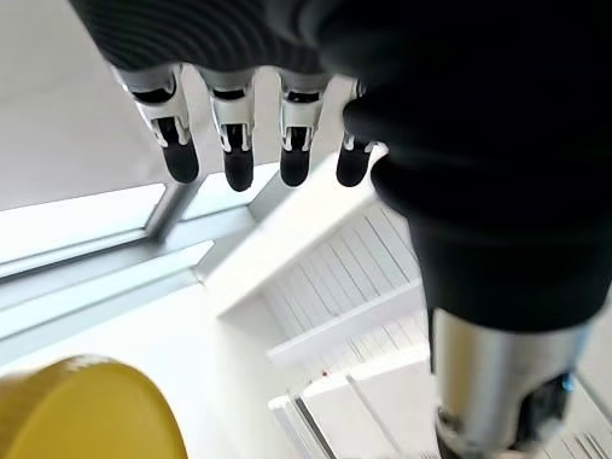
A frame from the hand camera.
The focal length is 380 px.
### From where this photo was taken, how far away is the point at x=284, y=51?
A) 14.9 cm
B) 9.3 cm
B

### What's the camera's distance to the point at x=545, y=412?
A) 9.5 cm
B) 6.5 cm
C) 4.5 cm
B

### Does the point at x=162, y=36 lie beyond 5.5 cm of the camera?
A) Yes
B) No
A

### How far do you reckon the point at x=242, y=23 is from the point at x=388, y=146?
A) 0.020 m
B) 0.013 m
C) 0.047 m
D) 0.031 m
C

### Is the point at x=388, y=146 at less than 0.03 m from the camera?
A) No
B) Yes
A

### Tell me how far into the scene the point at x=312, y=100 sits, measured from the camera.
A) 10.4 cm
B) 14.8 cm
B

